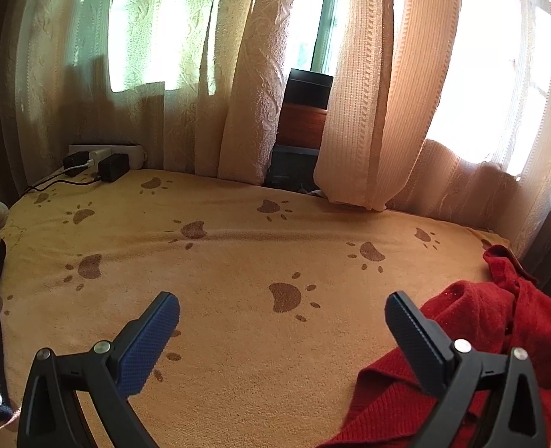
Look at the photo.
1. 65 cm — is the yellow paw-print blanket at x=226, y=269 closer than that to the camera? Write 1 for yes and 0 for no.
1
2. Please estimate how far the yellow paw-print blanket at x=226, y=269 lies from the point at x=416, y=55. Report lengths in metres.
0.397 m
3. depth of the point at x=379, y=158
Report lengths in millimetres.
332 mm
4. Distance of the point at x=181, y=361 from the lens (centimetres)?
18.8 cm
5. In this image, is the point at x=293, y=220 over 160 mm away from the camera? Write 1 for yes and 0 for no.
1
